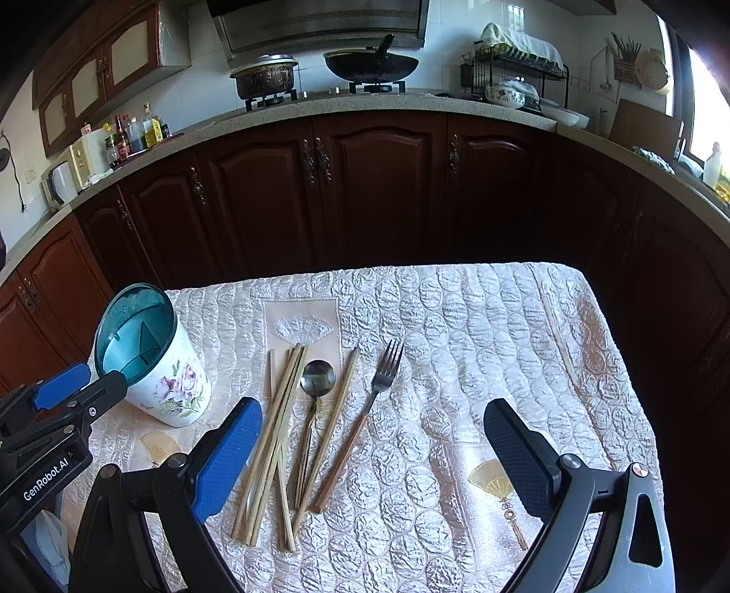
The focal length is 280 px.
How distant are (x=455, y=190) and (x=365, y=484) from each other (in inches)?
34.75

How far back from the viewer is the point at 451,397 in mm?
294

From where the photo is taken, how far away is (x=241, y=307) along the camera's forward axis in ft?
1.17

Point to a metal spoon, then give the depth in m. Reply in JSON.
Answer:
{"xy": [317, 381], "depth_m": 0.306}

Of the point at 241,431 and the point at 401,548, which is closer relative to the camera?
the point at 241,431

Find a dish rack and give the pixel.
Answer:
[520,69]

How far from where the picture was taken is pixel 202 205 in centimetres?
80.2

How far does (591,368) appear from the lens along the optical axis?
10.83 inches

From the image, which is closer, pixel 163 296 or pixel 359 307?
pixel 163 296

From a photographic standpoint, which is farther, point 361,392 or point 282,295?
point 282,295

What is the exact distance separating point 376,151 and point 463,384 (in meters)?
0.73

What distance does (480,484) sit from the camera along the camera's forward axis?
22.2 cm

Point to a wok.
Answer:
(372,64)

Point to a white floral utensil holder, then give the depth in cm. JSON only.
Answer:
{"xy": [171, 386], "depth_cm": 23.3}

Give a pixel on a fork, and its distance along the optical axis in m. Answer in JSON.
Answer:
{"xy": [383, 374], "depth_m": 0.320}

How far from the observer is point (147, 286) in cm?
24.8

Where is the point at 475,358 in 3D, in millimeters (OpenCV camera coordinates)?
(131, 41, 325)

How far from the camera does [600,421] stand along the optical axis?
0.754 ft

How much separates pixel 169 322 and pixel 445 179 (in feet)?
2.79

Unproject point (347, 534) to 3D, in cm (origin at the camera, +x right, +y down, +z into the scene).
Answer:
(-1.8, 18.9, 20.1)

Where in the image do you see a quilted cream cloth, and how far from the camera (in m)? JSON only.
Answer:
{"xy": [479, 329], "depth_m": 0.339}

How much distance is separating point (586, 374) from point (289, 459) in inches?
14.42

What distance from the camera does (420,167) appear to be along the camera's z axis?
76.9cm
